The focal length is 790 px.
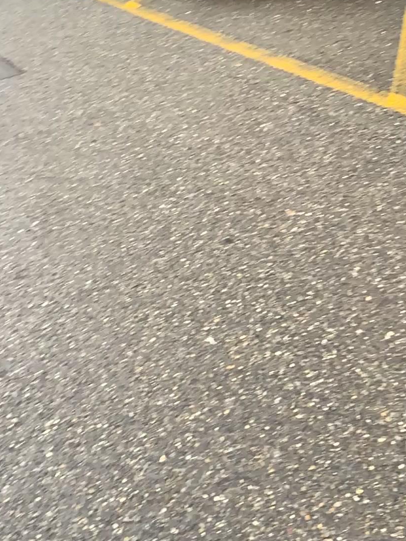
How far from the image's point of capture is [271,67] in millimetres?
4533

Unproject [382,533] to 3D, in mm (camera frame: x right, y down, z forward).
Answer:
(404, 589, 1798)

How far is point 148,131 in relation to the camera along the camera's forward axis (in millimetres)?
4000

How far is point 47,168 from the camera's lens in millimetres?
3770

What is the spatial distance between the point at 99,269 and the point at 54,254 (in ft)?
0.81

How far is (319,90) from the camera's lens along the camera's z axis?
4.14m

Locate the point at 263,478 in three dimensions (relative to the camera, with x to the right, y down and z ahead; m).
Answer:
(0.15, 0.51, 1.99)

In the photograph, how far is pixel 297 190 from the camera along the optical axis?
3.22 metres

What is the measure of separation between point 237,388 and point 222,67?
9.33 ft

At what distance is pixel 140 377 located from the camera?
2.38 meters

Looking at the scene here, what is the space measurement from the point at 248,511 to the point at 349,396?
0.45 m

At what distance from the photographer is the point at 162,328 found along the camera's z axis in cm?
257

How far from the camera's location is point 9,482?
83.4 inches

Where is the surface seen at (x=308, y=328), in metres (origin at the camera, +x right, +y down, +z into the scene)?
(0.33, 0.18, 2.45)

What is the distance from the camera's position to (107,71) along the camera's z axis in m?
4.89
